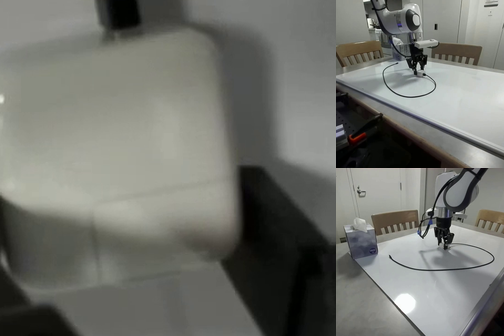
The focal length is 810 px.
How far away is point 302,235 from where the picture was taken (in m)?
0.146

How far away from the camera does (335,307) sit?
0.390 feet

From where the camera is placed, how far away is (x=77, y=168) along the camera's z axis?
152mm

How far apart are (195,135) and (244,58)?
0.030 metres

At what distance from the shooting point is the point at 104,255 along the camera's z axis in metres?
0.154

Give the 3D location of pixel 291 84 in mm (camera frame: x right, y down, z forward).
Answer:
(25, -18, 182)

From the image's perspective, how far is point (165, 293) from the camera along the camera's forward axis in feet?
0.618

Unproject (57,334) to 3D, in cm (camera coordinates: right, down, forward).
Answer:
(-1.3, 2.0, 9.9)

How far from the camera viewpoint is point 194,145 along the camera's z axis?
6.17 inches

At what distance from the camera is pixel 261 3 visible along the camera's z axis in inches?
6.94

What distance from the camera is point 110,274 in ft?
0.509

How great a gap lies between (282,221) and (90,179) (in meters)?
0.034

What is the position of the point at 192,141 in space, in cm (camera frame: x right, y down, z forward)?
(0.4, -0.5, 15.7)

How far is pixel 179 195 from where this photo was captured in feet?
0.513
